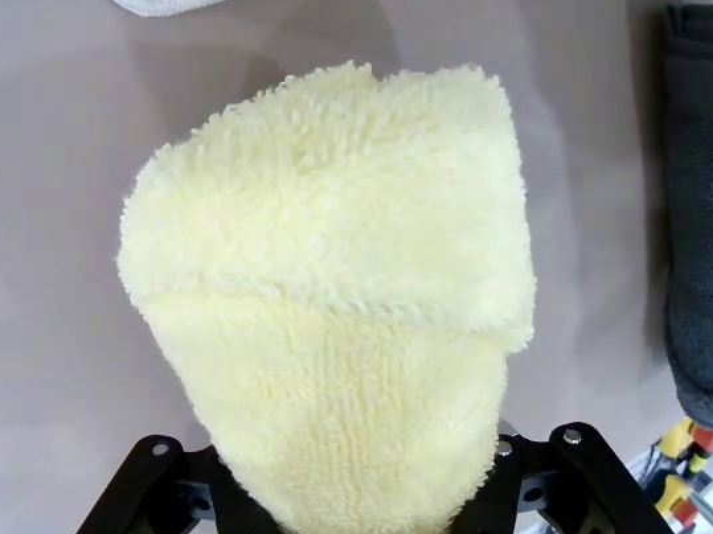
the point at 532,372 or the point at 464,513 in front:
the point at 464,513
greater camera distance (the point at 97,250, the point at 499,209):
the point at 97,250
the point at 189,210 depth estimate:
7.5 cm
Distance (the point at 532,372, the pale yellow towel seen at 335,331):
15.3 cm
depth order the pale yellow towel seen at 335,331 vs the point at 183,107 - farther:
the point at 183,107
